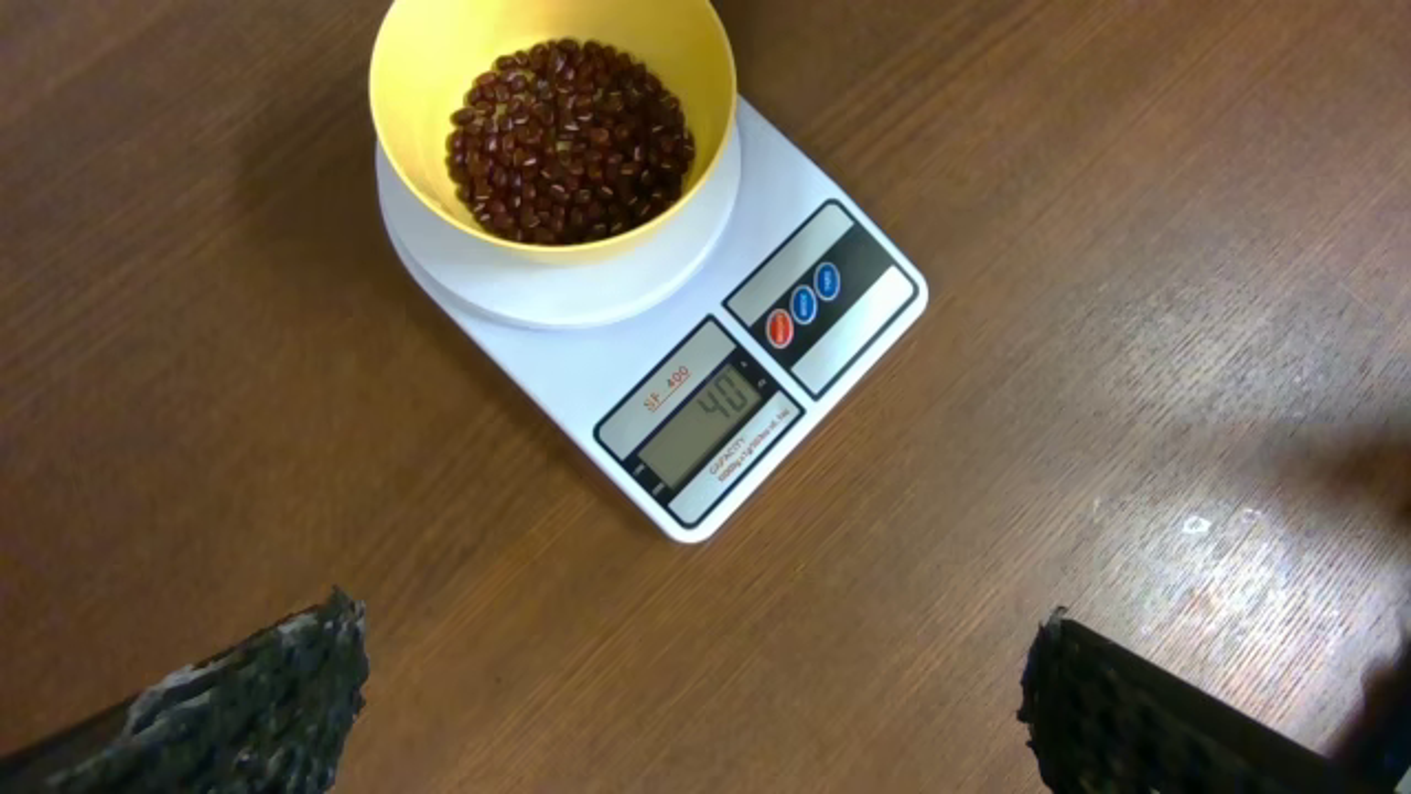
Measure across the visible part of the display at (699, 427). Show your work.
True span: about 5.2 cm
Edges: (655, 472), (747, 380)
Span in the image = sqrt((747 - 655)^2 + (472 - 380)^2) = 130 px
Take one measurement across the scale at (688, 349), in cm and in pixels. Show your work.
True span: about 15.0 cm
Edges: (511, 376), (766, 122)
Span in the image = sqrt((766 - 511)^2 + (376 - 122)^2) = 360 px
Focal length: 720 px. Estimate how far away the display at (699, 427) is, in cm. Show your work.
Depth = focal length * true span / span in the image = 720 * 5.2 / 130 = 28.8 cm
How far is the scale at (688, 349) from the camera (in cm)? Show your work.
Depth = focal length * true span / span in the image = 720 * 15.0 / 360 = 30.0 cm
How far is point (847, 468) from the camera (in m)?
0.305
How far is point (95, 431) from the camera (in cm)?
28.8
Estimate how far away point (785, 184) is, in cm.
30.0
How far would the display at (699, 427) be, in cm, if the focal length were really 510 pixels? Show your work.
Depth = focal length * true span / span in the image = 510 * 5.2 / 130 = 20.4 cm
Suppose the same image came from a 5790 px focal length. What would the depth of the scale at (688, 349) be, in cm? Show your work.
Depth = focal length * true span / span in the image = 5790 * 15.0 / 360 = 241.2 cm
